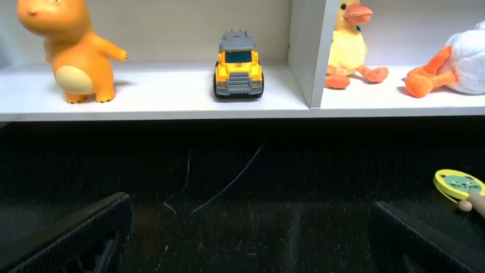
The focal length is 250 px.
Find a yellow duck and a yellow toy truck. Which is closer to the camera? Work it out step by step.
Yellow duck: at (354, 14), depth ≈ 31.7 cm
Yellow toy truck: at (238, 75), depth ≈ 28.7 cm
Comparison: 28.7 < 31.7
Answer: yellow toy truck
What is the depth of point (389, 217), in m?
0.077
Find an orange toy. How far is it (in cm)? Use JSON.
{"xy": [79, 52], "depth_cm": 28.2}
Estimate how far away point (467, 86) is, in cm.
30.0
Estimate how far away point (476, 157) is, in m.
0.352
